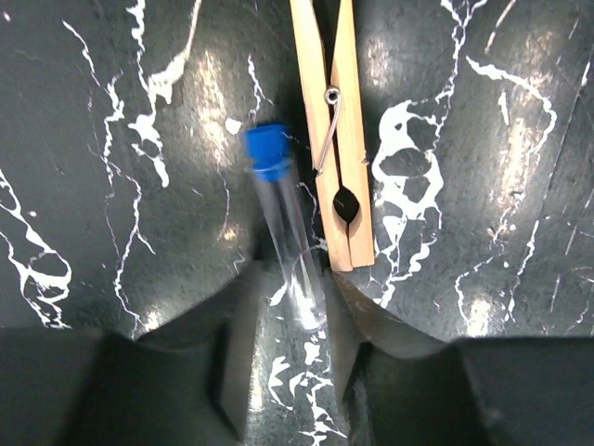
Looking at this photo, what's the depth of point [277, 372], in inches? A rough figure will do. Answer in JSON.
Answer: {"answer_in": 7}
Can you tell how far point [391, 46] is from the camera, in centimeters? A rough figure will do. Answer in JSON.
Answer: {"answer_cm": 11}
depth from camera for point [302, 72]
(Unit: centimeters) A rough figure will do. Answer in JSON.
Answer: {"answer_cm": 11}
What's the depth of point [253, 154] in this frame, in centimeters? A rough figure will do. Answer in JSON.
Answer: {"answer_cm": 12}
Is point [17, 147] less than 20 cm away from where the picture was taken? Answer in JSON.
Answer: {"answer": true}
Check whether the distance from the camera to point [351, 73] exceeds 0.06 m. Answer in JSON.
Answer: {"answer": true}
